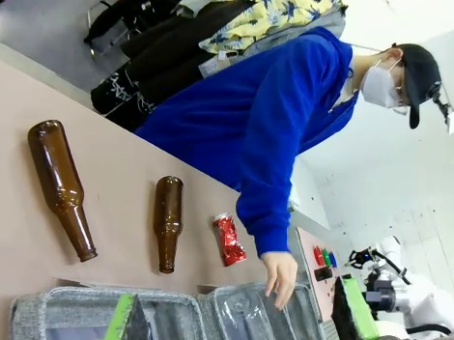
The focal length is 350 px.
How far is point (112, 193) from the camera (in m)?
0.564
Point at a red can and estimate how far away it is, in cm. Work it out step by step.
Position in the image: (228, 240)
Opposite edges: (220, 214), (236, 263)
Size in the image = sqrt((236 - 220)**2 + (263 - 214)**2) = 52 px
True size ~ 12.4 cm
Depth = focal length * true size / size in the image = 350 * 12.4 / 52 = 83.5 cm
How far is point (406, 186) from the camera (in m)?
3.317
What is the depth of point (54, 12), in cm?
172.8
